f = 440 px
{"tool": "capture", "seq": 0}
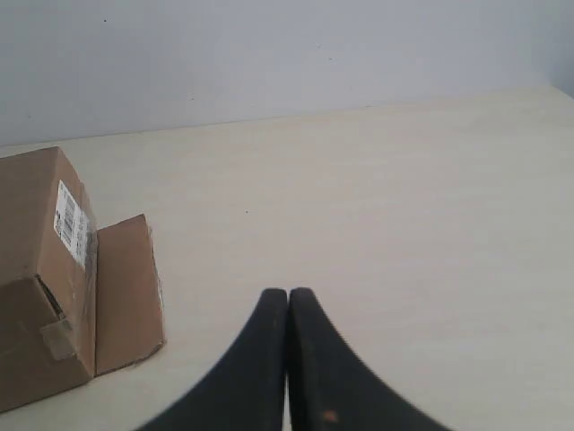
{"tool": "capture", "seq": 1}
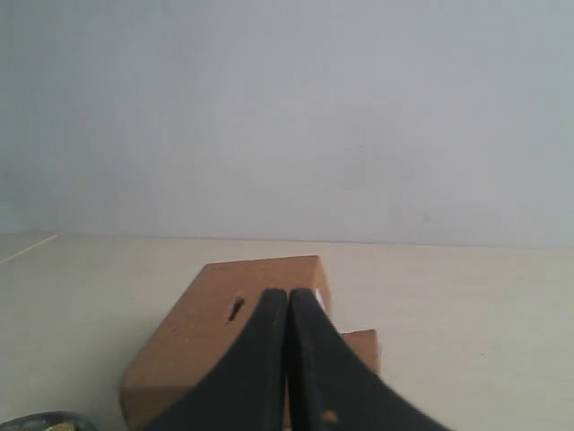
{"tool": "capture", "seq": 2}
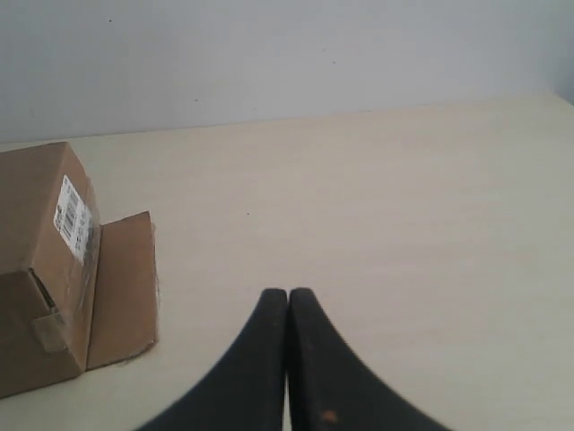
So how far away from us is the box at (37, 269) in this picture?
0.261 m
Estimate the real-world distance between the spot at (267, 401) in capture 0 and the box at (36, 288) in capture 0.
0.243 m
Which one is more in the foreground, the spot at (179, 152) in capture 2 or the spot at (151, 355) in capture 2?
The spot at (151, 355) in capture 2
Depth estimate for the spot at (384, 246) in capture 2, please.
0.421 m
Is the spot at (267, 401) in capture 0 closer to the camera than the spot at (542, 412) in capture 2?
Yes
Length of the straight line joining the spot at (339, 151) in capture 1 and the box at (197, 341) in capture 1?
0.422 m
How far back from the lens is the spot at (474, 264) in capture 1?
0.622 m
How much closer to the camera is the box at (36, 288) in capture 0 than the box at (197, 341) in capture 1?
0.090 m
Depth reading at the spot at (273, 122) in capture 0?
0.676 m
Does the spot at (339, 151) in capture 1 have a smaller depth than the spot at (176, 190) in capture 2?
No
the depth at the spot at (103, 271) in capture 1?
0.808 m
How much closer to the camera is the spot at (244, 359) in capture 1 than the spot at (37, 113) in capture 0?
0.582 m
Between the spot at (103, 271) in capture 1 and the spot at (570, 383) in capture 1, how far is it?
0.715 m
